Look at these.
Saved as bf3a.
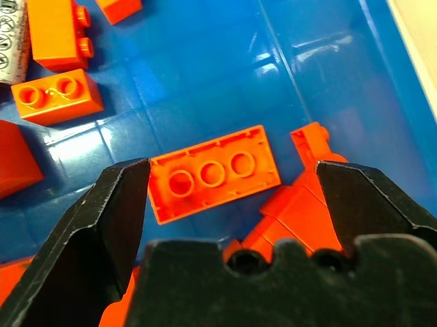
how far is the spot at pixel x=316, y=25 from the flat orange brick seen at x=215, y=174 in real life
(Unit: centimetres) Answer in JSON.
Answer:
{"value_cm": 10.2}
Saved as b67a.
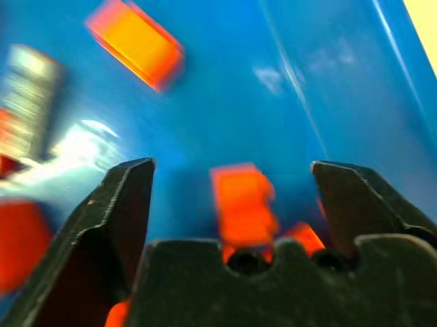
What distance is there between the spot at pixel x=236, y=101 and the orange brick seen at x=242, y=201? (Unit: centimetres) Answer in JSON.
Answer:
{"value_cm": 5.4}
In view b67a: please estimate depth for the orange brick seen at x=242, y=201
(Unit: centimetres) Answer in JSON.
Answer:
{"value_cm": 11.1}
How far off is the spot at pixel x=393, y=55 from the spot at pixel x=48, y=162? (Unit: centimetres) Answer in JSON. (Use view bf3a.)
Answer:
{"value_cm": 19.2}
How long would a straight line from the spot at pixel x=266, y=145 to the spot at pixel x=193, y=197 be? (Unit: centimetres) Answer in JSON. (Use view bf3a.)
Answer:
{"value_cm": 4.4}
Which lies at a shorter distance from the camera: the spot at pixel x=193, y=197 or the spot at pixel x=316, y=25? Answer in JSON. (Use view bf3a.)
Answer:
{"value": "spot at pixel x=193, y=197"}
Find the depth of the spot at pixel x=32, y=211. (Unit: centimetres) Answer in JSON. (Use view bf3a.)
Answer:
{"value_cm": 12.8}
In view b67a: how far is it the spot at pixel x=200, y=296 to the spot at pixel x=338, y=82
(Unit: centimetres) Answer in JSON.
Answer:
{"value_cm": 13.3}
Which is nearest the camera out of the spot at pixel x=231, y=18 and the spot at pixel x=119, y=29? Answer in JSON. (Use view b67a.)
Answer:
{"value": "spot at pixel x=119, y=29"}
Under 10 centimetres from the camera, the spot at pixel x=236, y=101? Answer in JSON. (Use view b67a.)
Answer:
{"value": false}
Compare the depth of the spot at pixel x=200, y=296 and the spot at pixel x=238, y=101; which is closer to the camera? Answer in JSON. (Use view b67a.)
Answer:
{"value": "spot at pixel x=200, y=296"}
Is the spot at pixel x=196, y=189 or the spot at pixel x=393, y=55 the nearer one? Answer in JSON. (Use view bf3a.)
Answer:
{"value": "spot at pixel x=196, y=189"}
